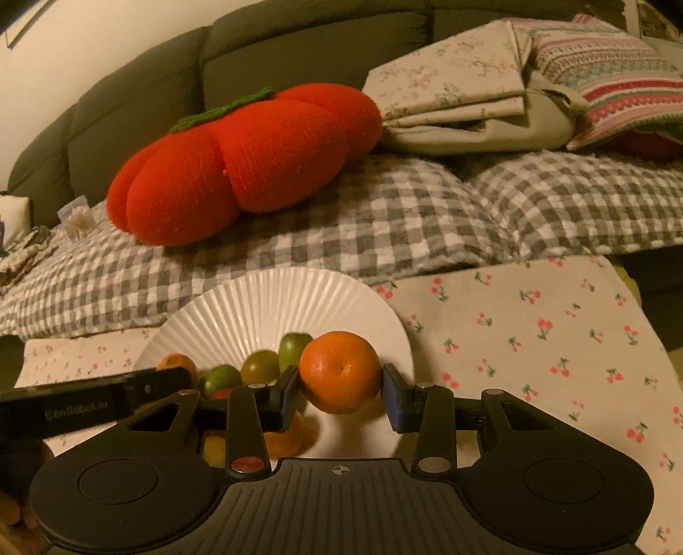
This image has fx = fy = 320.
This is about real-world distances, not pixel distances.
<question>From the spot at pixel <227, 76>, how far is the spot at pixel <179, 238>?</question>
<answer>Straight line: 61.2 cm.</answer>
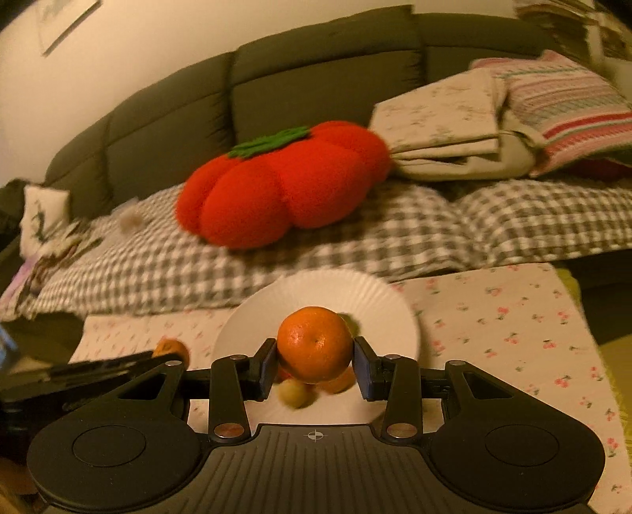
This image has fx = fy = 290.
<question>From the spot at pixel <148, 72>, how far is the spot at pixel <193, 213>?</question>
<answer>Straight line: 99.2 cm.</answer>
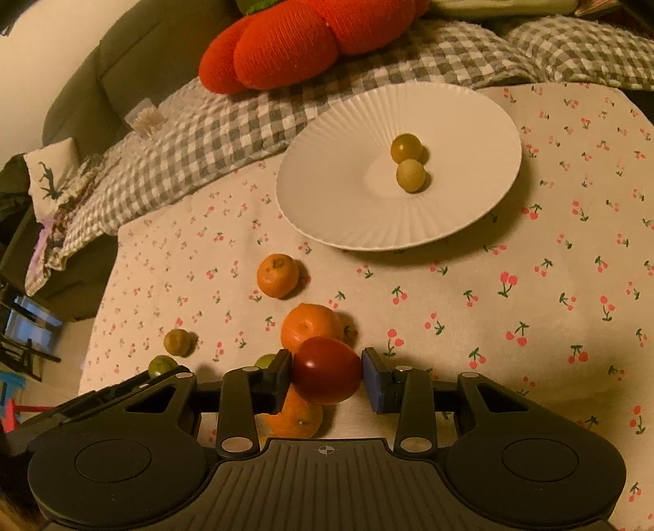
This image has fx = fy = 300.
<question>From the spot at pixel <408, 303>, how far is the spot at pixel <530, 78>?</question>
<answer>Straight line: 28.7 cm.</answer>
